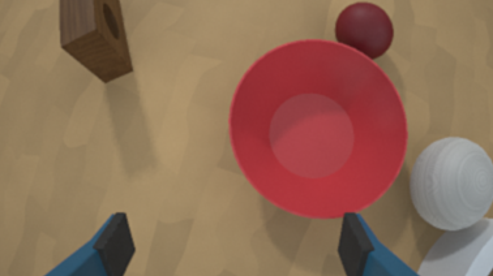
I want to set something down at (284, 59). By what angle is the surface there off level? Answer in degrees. 57°.
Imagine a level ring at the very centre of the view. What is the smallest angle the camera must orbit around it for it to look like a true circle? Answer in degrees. 11°.
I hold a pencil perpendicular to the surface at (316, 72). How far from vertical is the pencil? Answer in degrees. 54°.
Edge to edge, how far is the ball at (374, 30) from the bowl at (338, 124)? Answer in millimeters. 10 mm.
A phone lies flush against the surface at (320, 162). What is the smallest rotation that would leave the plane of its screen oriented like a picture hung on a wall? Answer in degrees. 90°.
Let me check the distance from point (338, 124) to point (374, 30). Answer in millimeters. 63 mm.
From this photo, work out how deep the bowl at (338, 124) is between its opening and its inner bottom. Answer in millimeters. 31 mm.
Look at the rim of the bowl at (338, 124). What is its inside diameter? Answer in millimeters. 97 mm.
